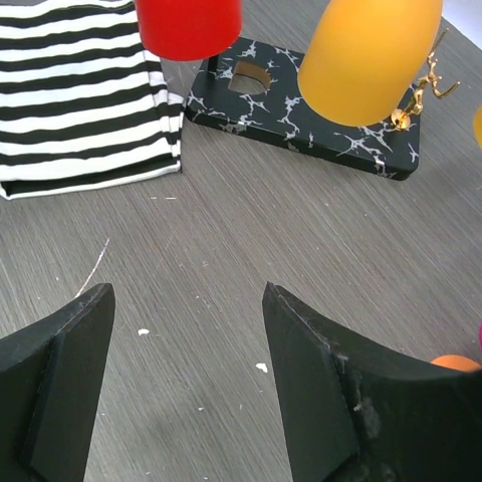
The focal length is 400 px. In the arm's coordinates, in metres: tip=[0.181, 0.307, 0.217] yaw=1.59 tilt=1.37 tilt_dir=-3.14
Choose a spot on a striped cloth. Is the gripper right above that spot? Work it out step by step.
Striped cloth: at (81, 114)
Spot straight below the gripper: (171, 382)
Gap right in the image ≈ -0.108 m
Gap up in the image ≈ 0.275 m
Image right, in the arm's axes = (cos(yaw), sin(yaw)) = (cos(1.59), sin(1.59)) = (-0.019, 1.000)
Image up, in the arm's axes = (-sin(yaw), cos(yaw)) = (-1.000, -0.019)
Move = gap right × image right + gap up × image up = -0.108 × (-0.019, 1.000) + 0.275 × (-1.000, -0.019) = (-0.273, -0.113) m
Target = tip + move = (0.181, 0.307) + (-0.273, -0.113) = (-0.092, 0.194) m
Distance to move = √((-0.273)² + (-0.113)²) = 0.295 m
Lined up (within 0.02 m)? 0.295 ≥ 0.02, so no
